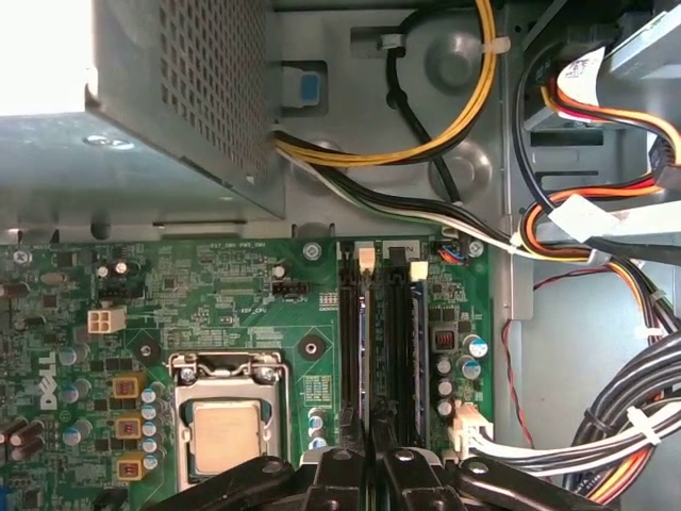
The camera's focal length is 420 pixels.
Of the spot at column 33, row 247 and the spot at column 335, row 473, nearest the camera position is the spot at column 335, row 473.
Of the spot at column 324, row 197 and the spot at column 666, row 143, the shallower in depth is the spot at column 666, row 143.
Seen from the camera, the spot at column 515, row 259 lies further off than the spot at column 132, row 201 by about 7 cm.
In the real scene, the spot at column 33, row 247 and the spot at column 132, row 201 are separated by 10 cm, point to point.
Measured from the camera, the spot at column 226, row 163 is 10 cm away.
